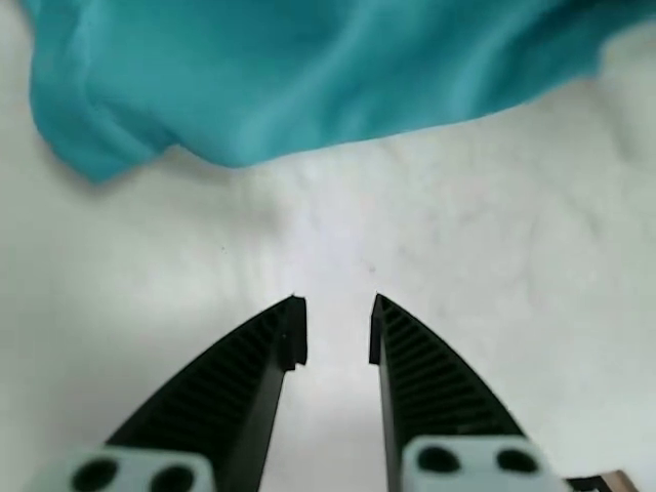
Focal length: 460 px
The spot at 195,276 or the spot at 115,414, which one's closer?
=> the spot at 195,276
i need the depth for the spot at 499,267
=> about 0.16 m
Which has the lower depth value, the spot at 150,408 or the spot at 592,46?
=> the spot at 150,408
depth of the spot at 278,162
=> about 0.15 m
Check whether the distance from the camera to the spot at 280,115 exceeds 0.08 m. Yes or no?
=> yes
Distance of the spot at 115,414 relative to the spot at 195,276?
=> about 0.08 m
need distance the spot at 280,115 to the spot at 278,162
=> about 0.02 m
